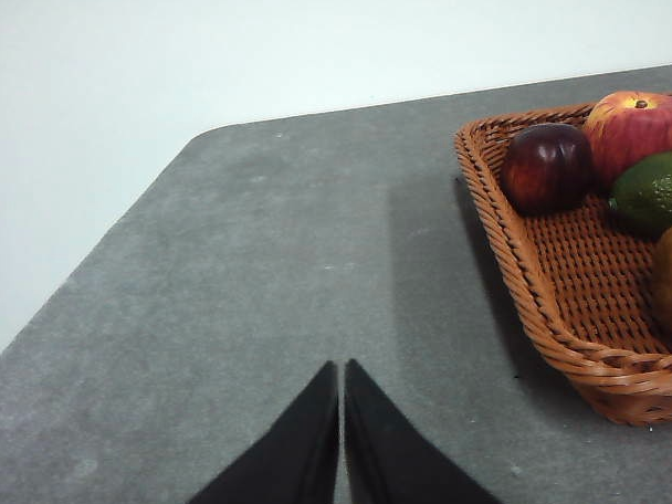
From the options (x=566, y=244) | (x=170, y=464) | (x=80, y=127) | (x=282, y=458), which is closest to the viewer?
(x=282, y=458)

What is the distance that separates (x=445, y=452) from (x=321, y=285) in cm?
15.9

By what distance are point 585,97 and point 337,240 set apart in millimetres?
400

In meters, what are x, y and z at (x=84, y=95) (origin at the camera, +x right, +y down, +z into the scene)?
(-0.362, -0.226, 0.733)

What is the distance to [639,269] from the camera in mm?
302

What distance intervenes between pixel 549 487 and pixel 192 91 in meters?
0.672

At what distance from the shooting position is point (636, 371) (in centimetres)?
18.5

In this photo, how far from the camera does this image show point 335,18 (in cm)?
66.1

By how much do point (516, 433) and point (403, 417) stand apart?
0.555 feet

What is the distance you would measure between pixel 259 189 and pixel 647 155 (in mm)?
348

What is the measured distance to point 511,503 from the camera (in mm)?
209

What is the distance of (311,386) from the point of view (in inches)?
4.22

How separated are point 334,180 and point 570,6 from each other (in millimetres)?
401

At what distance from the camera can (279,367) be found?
0.981 ft

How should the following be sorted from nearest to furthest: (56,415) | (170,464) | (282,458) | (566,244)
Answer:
(282,458)
(170,464)
(56,415)
(566,244)

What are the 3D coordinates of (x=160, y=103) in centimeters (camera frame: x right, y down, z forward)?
(-25.2, -21.4, 73.1)

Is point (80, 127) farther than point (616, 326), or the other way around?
point (80, 127)

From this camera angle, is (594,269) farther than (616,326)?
Yes

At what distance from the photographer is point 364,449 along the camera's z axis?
3.36 inches

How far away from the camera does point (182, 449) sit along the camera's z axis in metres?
0.260

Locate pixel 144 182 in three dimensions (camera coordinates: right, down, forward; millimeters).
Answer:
(-299, -108, 790)

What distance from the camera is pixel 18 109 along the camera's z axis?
29.37 inches

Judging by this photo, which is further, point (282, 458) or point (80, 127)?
point (80, 127)
